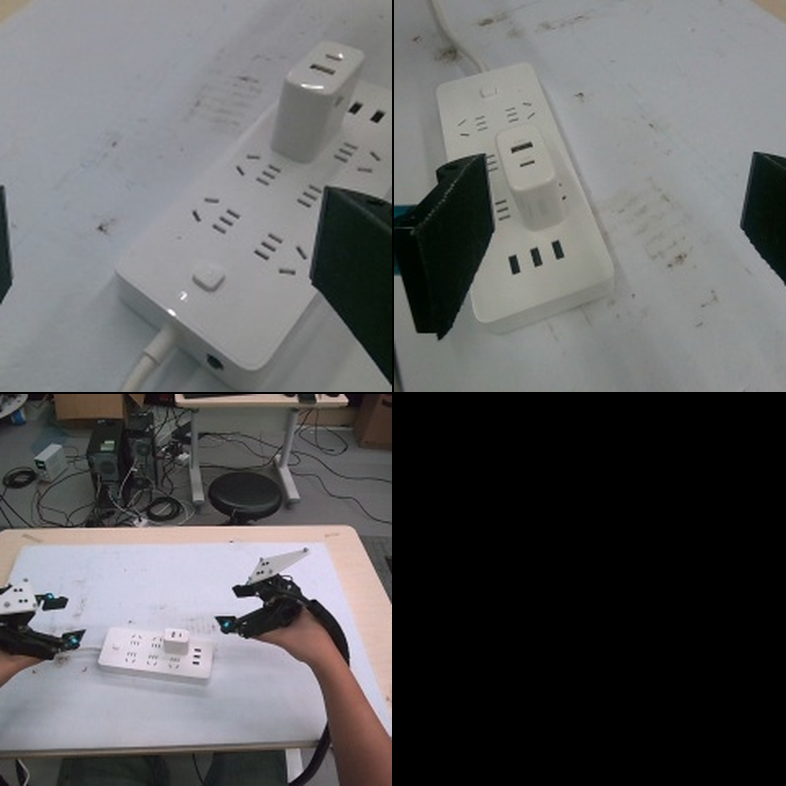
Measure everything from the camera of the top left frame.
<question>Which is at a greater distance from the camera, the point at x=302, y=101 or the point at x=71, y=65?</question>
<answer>the point at x=71, y=65</answer>
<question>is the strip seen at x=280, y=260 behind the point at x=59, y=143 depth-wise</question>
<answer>no</answer>
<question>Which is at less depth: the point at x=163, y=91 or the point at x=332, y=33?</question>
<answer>the point at x=163, y=91</answer>
